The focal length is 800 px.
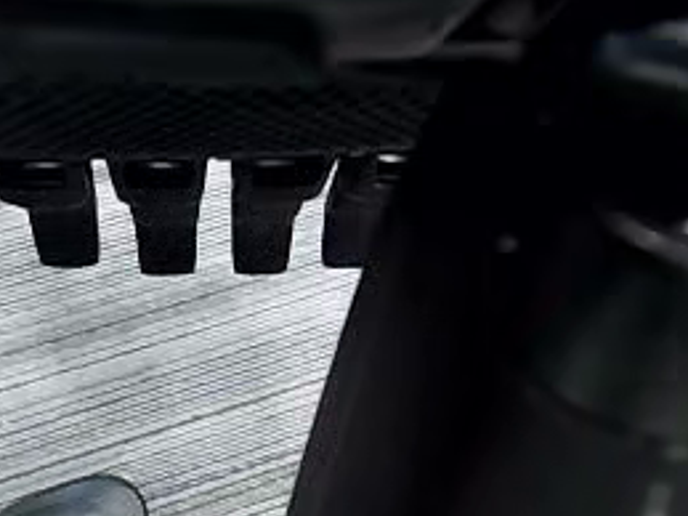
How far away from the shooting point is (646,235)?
0.044 m

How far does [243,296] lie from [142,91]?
1.803 ft

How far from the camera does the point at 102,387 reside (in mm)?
565

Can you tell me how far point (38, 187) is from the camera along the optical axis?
130mm

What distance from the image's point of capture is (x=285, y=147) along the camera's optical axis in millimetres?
85

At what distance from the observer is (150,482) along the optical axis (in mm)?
567

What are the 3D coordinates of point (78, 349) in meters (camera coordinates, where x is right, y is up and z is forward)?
(-0.193, -0.065, 0.563)

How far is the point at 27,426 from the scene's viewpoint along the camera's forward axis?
1.775 ft

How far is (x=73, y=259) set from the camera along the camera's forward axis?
0.159 meters

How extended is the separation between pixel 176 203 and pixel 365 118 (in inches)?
3.27

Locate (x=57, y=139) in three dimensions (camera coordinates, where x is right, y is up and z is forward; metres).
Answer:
(-0.029, 0.012, 0.081)

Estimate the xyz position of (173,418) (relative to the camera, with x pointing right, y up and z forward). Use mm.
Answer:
(-126, -119, 581)

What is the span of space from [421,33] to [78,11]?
0.076ft

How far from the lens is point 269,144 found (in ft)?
0.275

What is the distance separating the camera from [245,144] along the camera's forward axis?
8.4 centimetres

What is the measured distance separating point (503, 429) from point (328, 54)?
0.029 meters
